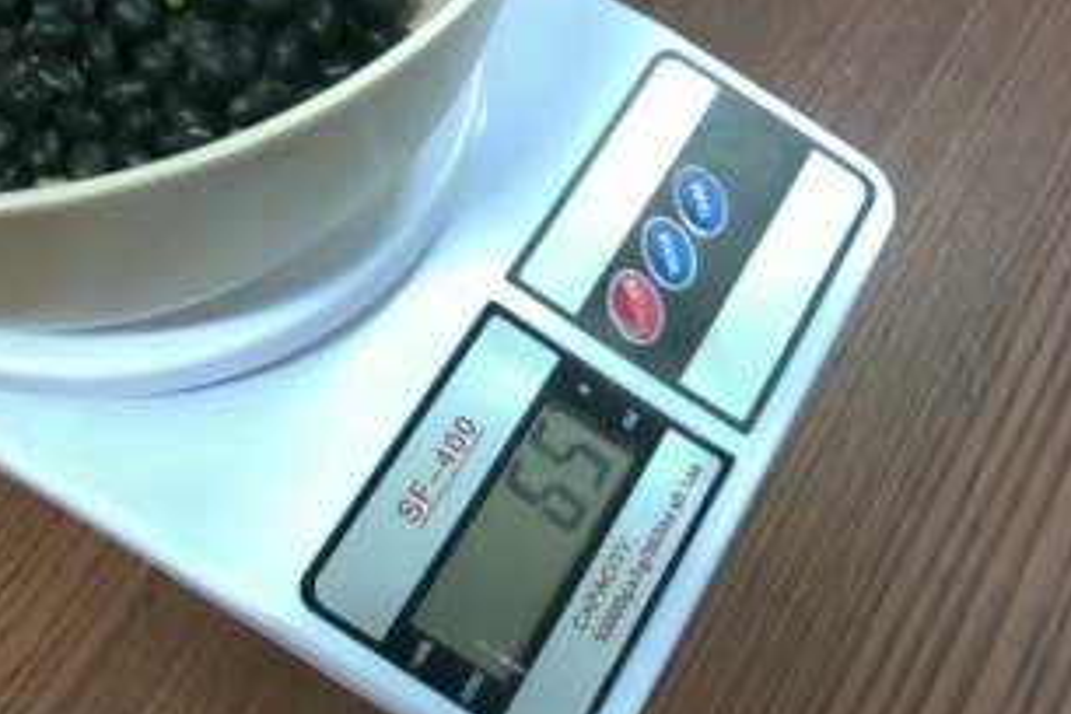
### In the actual world, the scale at (435, 446) is how far from the display at (505, 572)?
2.6 cm.

### Give me the width of the display at (505, 572), please.
2.0 cm.

### How much does the display at (505, 572) measure along its longest side?
5.0 cm.

